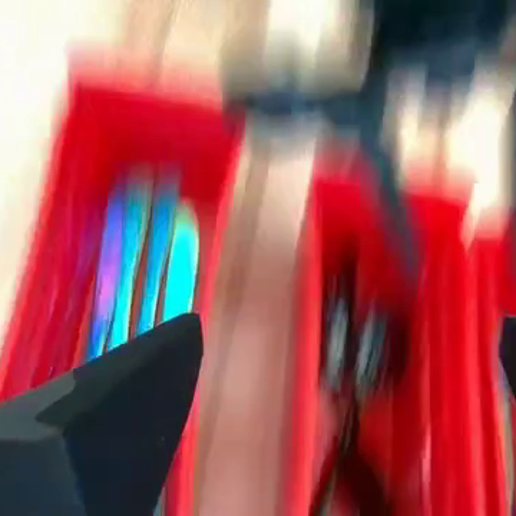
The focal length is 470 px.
[request] What's the straight-line gap from fingertip to the slim iridescent utensil at <139, 179>? Tell me briefly.
[reply] roughly 28.2cm
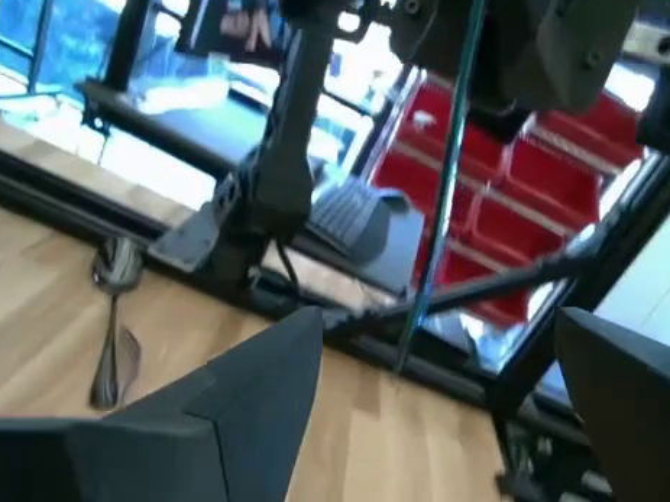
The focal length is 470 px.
[request] What's the straight-line gap from fingertip to the dark slim utensil at <115, 265>? Tell me briefly.
[reply] roughly 44.9cm
